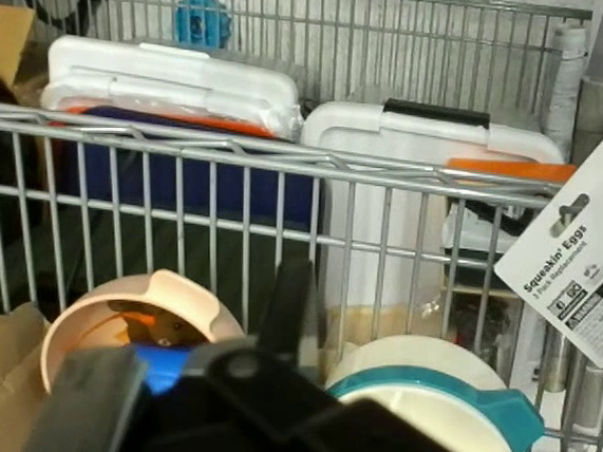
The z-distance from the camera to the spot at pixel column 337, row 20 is 101 centimeters.
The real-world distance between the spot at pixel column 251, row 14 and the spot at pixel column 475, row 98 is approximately 32 centimeters.
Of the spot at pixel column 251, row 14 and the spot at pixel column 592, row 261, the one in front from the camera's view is the spot at pixel column 592, row 261.
